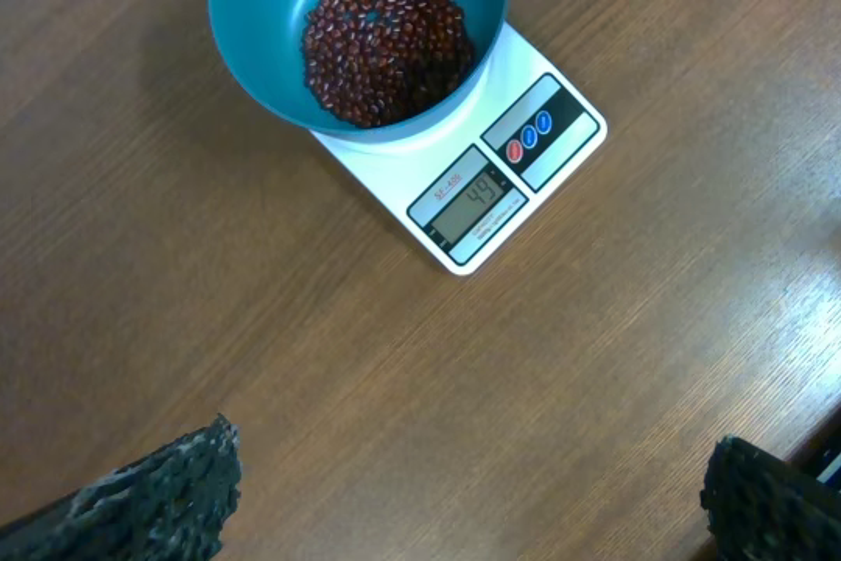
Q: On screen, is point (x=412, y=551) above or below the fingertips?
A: below
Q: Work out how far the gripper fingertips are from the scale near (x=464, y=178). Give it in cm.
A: 27.6 cm
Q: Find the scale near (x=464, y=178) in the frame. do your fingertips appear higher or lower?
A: lower
